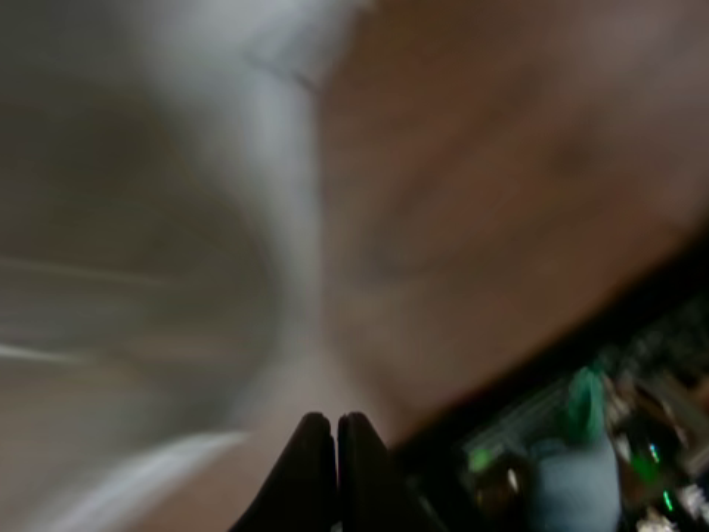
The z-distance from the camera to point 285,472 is 6.7 cm.
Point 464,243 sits 20.0 cm from the camera.
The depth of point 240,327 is 16.1 cm.
